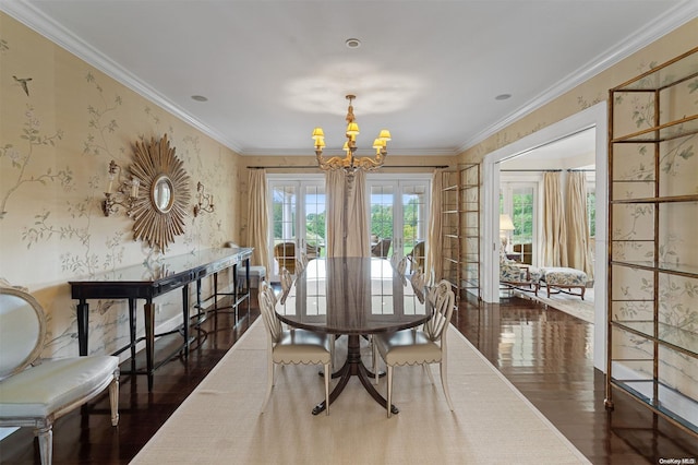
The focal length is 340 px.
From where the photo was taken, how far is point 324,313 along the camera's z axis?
2174mm

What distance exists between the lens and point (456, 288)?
5.73 meters

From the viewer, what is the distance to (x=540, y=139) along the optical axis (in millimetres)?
3754

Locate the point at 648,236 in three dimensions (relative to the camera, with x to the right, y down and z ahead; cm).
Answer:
(221, 3, 249)

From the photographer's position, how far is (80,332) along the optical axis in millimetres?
2428

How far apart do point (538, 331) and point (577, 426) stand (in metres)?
1.97

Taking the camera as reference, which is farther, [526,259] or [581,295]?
[526,259]

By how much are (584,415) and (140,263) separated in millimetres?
3917

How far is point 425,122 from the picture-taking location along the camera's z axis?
4668 millimetres

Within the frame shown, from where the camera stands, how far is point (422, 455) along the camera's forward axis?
1.85 m

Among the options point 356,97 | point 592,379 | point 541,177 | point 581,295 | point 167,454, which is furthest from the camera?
point 541,177

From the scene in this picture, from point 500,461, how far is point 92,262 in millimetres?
3188

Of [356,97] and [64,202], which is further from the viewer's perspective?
[356,97]

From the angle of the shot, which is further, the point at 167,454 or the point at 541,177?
the point at 541,177

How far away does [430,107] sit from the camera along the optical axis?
158 inches

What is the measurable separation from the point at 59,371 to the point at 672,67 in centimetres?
417

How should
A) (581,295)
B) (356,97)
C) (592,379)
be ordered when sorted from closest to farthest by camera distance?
(592,379) < (356,97) < (581,295)

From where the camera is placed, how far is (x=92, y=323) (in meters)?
2.69

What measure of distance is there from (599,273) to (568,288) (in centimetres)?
326

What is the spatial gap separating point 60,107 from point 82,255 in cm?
110

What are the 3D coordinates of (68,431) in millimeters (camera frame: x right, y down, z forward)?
(-1724, 1222, 2070)

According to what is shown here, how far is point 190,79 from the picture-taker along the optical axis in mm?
3197

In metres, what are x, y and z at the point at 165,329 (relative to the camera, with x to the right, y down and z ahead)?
(-2.08, 1.09, 3.81)
